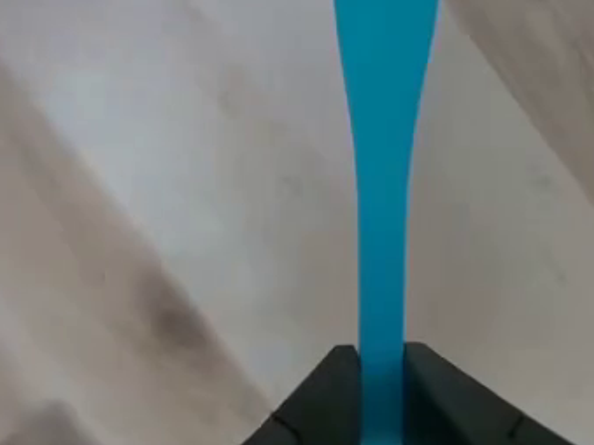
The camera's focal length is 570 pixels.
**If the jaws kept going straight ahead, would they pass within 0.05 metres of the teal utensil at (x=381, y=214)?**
Yes

